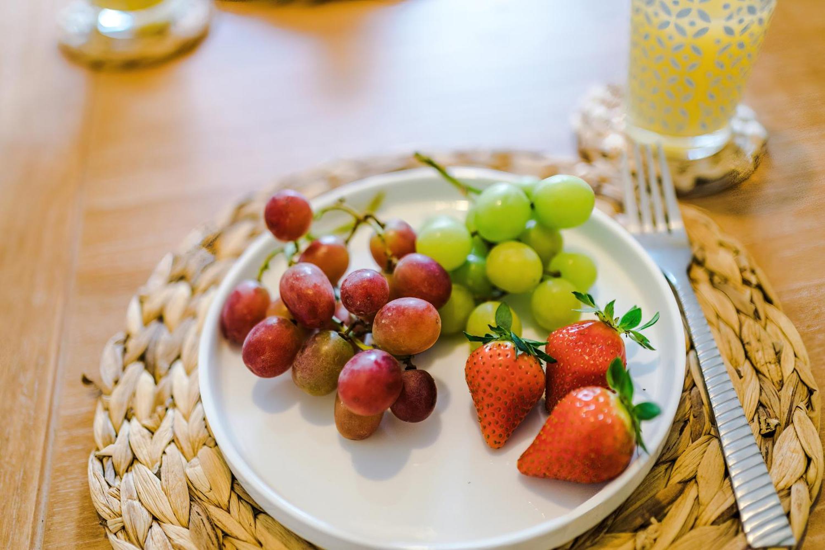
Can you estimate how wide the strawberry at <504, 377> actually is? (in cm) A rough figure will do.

3 cm

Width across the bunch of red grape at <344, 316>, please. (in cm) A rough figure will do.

9 cm

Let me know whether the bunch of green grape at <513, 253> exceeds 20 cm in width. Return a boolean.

false

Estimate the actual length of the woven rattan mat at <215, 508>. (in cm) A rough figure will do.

33 cm

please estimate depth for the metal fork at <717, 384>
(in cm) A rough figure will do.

40 cm

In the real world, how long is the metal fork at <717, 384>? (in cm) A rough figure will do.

19 cm

